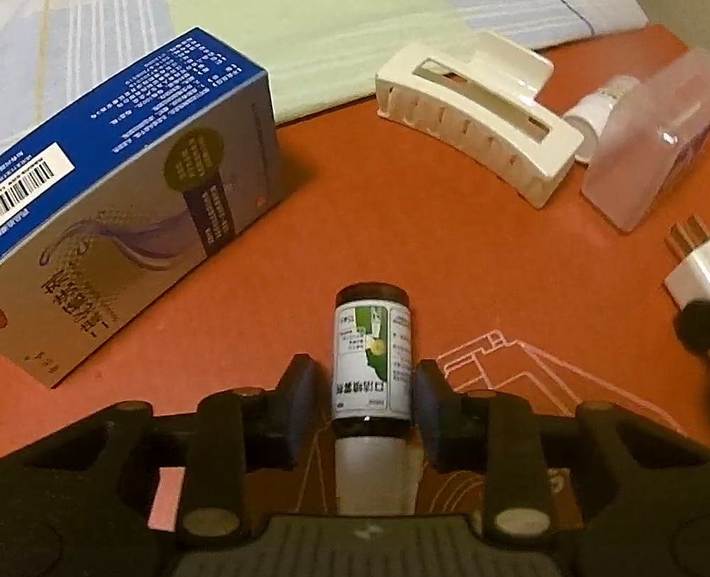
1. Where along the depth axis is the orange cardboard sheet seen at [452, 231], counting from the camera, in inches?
roughly 7.9 in
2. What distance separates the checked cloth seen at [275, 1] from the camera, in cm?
roughly 25.7 cm
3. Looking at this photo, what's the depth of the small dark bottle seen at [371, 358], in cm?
roughly 14.7 cm
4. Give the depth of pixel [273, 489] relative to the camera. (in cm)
roughly 15.7 cm
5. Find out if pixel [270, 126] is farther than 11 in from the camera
no
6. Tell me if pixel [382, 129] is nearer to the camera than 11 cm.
no
